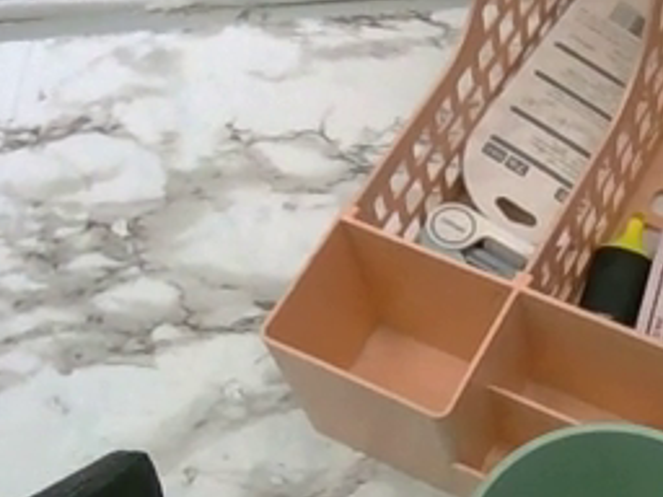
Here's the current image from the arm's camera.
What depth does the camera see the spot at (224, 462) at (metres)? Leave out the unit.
0.47
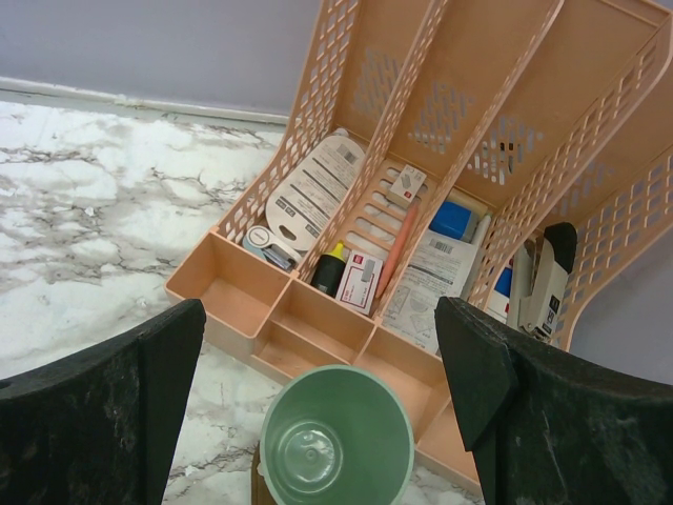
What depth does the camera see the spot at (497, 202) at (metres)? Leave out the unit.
0.51
